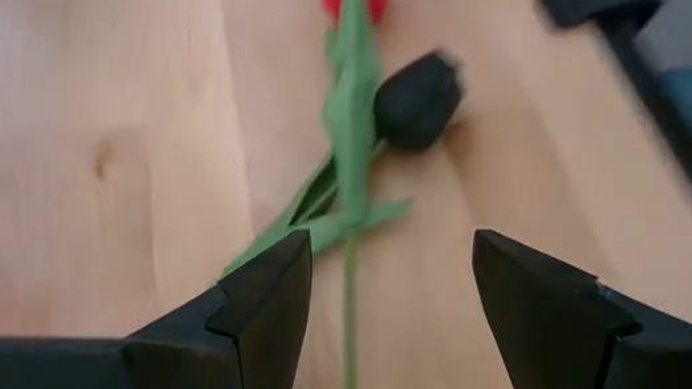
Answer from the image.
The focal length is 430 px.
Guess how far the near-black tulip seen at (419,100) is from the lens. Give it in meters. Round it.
0.18
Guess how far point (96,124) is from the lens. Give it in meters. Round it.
0.22
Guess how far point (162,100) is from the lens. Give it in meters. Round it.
0.22
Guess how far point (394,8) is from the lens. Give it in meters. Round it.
0.23
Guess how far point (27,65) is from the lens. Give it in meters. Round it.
0.24
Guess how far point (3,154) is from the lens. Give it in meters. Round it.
0.22
